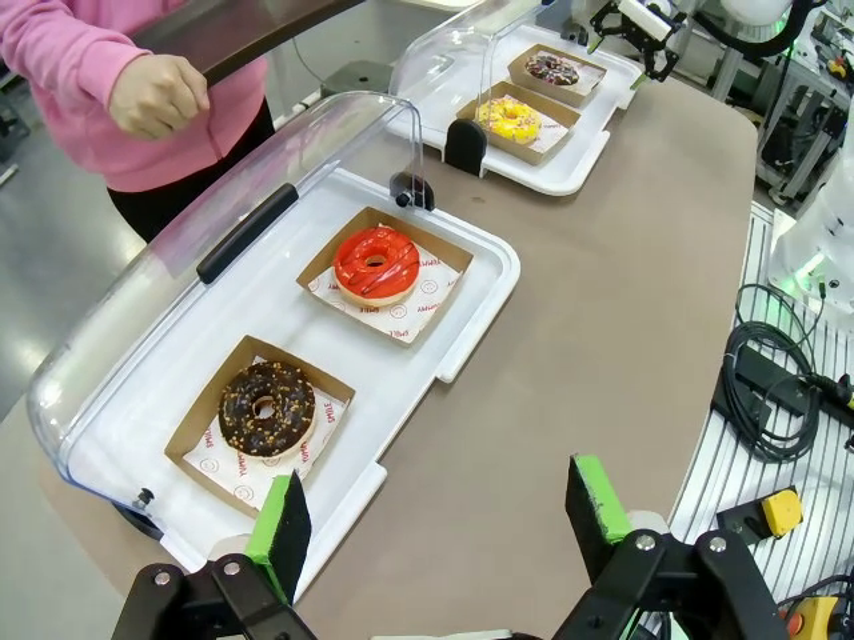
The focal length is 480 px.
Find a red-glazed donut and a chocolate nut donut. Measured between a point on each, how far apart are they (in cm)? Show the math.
Red-glazed donut: pixel (378, 260), depth: about 50.4 cm
Chocolate nut donut: pixel (268, 400), depth: about 41.8 cm
Difference in the image plane: about 16.5 cm
Depth difference = 50.4 - 41.8 = 8.6 cm
Distance = sqrt(difference in the image plane^2 + depth difference^2) = sqrt(16.5^2 + 8.6^2) = 18.6 cm
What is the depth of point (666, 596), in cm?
8.9
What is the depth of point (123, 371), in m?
0.281
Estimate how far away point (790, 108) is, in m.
1.980
